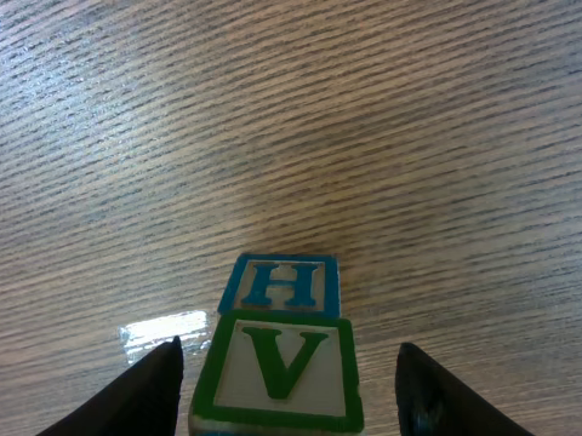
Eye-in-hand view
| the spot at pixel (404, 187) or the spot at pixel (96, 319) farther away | the spot at pixel (96, 319) |
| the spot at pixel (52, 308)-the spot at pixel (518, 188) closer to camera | the spot at pixel (518, 188) |
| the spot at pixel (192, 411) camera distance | 7 cm |
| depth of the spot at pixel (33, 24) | 10 cm |
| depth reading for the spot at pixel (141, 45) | 10 cm |
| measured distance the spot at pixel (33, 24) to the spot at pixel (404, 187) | 10 cm |
